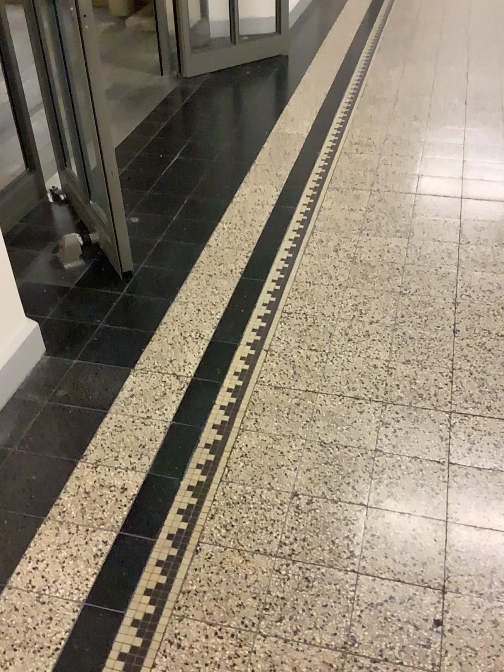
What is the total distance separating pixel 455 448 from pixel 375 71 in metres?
3.29

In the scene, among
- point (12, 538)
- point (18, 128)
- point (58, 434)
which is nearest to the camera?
point (12, 538)

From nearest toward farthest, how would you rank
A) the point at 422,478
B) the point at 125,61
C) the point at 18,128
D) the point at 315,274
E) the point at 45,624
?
the point at 45,624 → the point at 422,478 → the point at 315,274 → the point at 18,128 → the point at 125,61

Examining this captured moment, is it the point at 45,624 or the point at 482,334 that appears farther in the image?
the point at 482,334

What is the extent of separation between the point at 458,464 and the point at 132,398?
99 centimetres

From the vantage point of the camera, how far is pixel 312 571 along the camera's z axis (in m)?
1.70

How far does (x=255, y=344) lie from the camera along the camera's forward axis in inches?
94.1

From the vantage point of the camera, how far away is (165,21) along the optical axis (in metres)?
4.30

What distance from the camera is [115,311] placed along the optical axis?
255 cm

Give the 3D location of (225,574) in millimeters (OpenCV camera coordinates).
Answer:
(-63, 574, 1700)

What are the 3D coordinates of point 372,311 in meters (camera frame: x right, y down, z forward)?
(0.43, -0.09, 2.51)

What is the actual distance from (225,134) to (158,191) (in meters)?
0.74

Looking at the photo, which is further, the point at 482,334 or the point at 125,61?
the point at 125,61

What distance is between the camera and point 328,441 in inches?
79.8

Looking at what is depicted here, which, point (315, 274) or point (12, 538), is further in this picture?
point (315, 274)

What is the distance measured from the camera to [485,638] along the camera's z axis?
61.0 inches

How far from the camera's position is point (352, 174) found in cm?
337

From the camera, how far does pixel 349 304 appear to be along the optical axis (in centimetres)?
255

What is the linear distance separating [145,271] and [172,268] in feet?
0.34

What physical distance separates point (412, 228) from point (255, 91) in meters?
1.86

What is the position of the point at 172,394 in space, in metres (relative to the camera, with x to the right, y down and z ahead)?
(-0.25, 0.18, 2.20)

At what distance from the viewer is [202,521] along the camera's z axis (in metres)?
1.83

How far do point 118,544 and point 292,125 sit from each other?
2.75m
